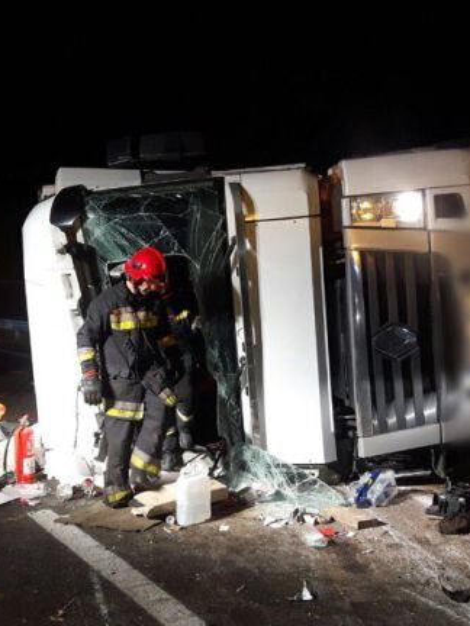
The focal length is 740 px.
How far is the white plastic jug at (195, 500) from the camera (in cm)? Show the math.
Edge pixels: (187, 473), (187, 526)
Actual size ≈ 34.4 cm
Size in the image = 526 − 473 = 53 px
Depth = focal length × actual size / size in the image = 740 × 34.4 / 53 = 480.3 cm
